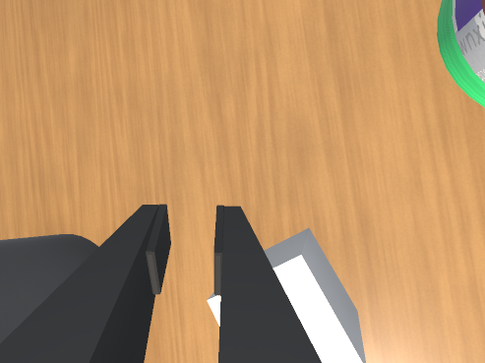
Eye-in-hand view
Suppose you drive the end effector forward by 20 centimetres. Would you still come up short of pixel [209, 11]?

no

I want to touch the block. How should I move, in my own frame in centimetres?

3.5 centimetres to the right, then 1.5 centimetres down, then 1.4 centimetres back

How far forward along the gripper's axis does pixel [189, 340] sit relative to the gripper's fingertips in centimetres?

about 0.5 centimetres

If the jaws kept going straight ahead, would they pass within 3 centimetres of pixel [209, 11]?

no

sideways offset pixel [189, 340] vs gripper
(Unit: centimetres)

0.7 centimetres to the left

